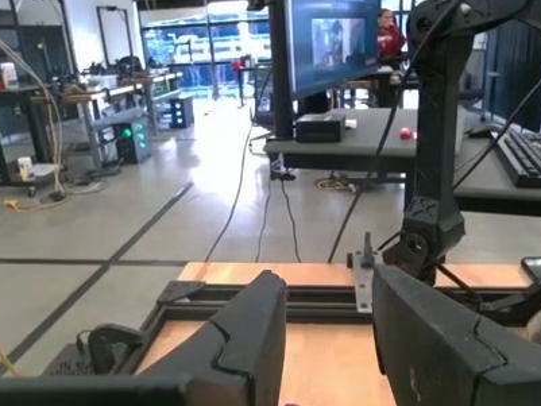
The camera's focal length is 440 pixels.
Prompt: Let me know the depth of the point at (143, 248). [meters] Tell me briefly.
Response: Its depth is about 2.93 metres.

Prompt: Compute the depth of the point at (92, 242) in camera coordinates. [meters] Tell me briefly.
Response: Roughly 3.12 metres from the viewpoint.

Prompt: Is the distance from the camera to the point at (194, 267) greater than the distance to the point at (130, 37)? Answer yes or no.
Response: No.

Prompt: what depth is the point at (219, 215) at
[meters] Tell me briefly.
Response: Roughly 3.42 metres.

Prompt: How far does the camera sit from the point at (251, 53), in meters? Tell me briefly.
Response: It's roughly 5.49 metres from the lens.

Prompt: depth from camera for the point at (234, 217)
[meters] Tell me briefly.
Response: The camera is 3.31 metres from the point at (234, 217).

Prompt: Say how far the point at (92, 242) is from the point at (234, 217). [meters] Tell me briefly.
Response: About 1.01 metres.

